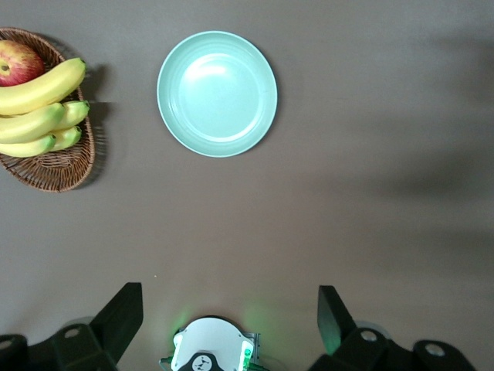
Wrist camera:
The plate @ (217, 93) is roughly 7.8 inches across.
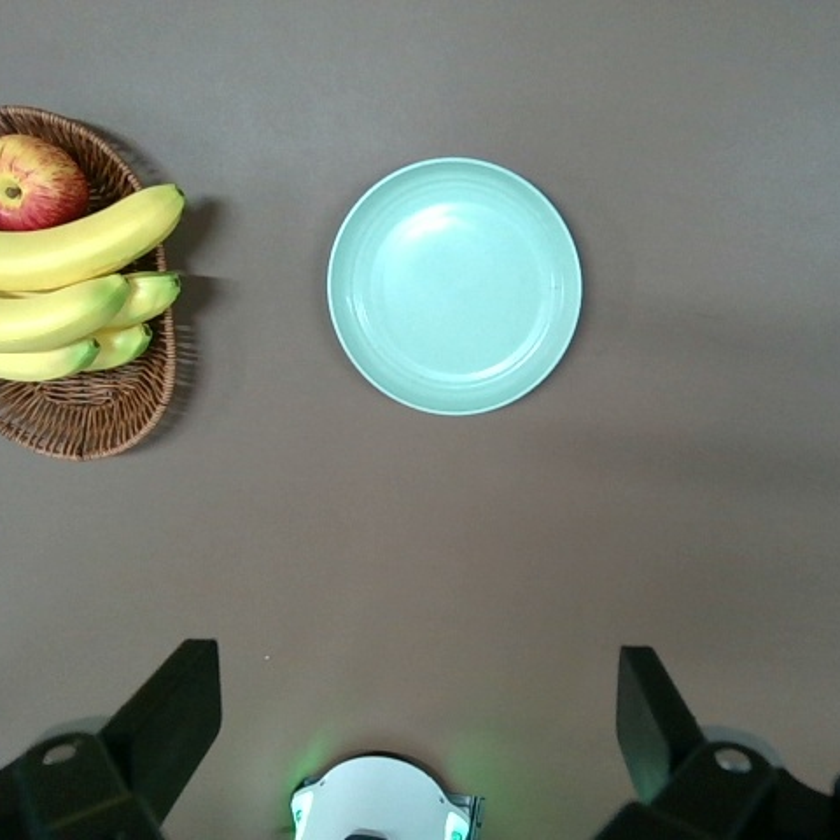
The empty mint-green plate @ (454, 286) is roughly 7.9 inches across.
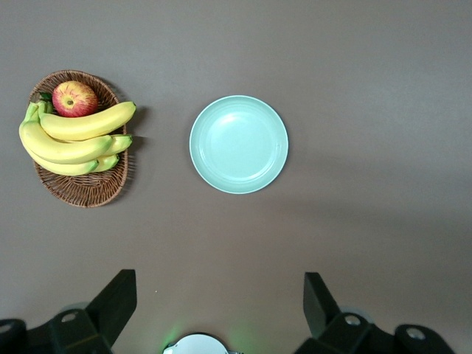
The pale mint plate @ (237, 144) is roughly 7.8 inches across.
